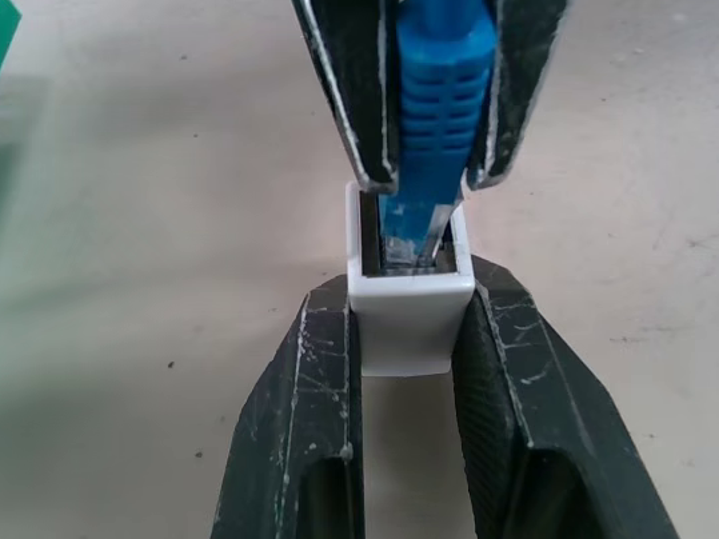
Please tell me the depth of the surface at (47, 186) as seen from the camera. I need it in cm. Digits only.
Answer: 13.5
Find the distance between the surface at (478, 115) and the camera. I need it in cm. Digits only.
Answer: 5.7
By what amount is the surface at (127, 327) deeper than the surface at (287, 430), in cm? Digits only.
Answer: 5.1
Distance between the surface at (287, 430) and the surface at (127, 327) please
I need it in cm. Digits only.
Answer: 6.7
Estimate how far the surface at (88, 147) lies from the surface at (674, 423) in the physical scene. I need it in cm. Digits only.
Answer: 15.0
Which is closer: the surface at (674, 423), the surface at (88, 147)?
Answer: surface at (674, 423)
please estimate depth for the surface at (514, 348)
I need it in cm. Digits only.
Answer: 6.8
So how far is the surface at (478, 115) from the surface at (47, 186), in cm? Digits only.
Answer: 12.2
